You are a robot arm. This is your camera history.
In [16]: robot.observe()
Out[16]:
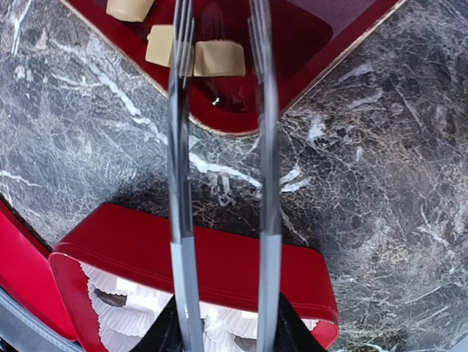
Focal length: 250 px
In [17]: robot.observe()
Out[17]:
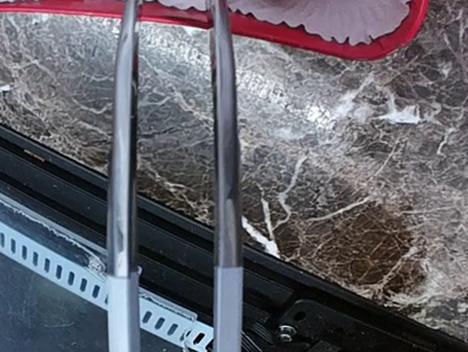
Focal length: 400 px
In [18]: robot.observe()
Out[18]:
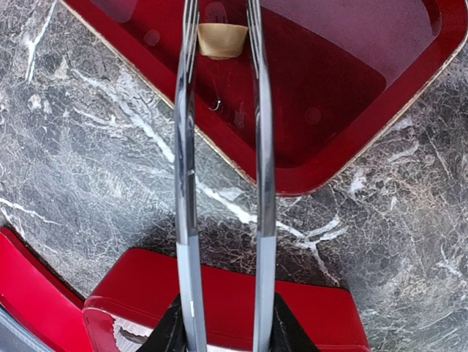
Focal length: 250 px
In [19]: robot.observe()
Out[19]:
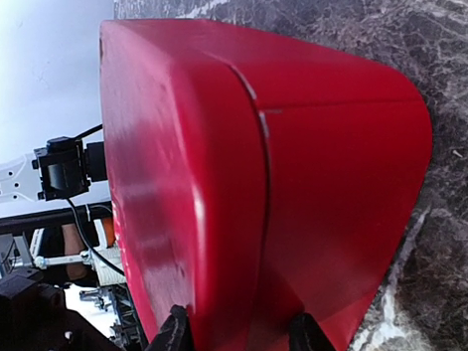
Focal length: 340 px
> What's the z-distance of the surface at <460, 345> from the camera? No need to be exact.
76 millimetres
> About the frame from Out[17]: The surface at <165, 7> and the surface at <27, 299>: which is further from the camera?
the surface at <27, 299>
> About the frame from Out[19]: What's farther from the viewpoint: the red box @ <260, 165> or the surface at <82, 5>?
the surface at <82, 5>
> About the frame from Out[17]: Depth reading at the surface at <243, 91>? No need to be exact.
186 millimetres
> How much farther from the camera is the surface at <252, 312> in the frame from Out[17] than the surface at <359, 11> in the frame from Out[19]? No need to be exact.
173 millimetres
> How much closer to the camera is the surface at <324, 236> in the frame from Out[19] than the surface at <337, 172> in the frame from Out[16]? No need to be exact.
74 millimetres
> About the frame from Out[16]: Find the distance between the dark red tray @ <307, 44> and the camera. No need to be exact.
114 millimetres
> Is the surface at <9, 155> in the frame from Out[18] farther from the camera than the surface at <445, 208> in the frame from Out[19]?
yes
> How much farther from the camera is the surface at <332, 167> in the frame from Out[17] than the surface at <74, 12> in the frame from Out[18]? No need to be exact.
99 millimetres
